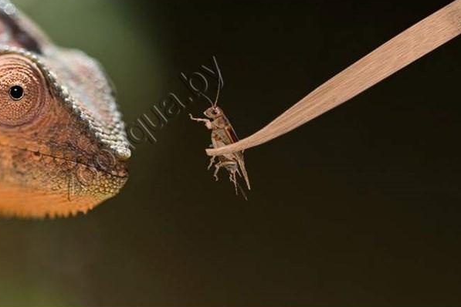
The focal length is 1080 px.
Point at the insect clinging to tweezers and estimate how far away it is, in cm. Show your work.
Position in the image: (224, 139)
Edges: (213, 57), (245, 197)
Apparent size = √((245 - 213)² + (197 - 57)²) = 144 px
Physical size ≈ 2.8 cm
Distance from the camera = focal length × physical size / apparent size = 1080 × 2.8 / 144 = 21.0 cm
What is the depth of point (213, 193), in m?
0.216
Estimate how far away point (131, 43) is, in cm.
23.0
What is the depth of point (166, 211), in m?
0.227
